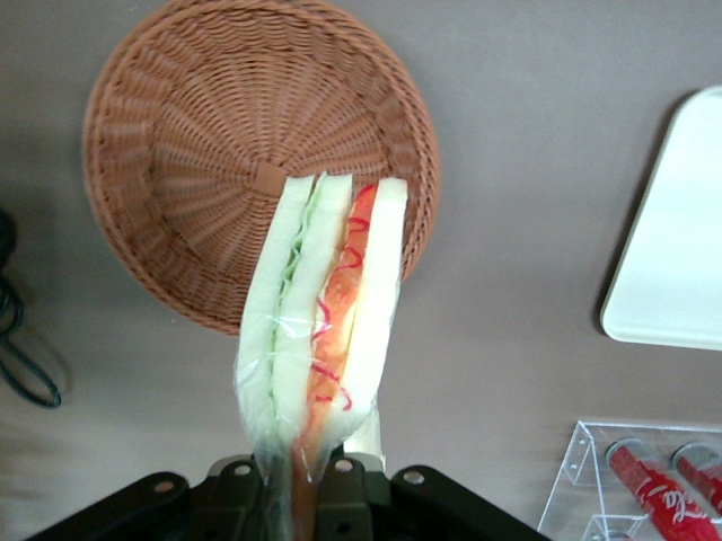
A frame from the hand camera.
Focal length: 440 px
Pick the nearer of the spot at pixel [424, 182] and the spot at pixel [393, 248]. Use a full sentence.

Depth-wise, of the spot at pixel [424, 182] and the spot at pixel [393, 248], the nearer is the spot at pixel [393, 248].

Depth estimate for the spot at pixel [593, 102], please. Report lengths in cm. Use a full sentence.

In camera coordinates, the spot at pixel [593, 102] has a depth of 40.2 centimetres.

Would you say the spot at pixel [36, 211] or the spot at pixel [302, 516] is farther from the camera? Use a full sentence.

Comparing how far the spot at pixel [36, 211] and the spot at pixel [302, 516] are from the camera, the farther is the spot at pixel [36, 211].

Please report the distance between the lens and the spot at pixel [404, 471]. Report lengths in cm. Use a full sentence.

In this image, the depth of the spot at pixel [404, 471] is roughly 11.5 centimetres.

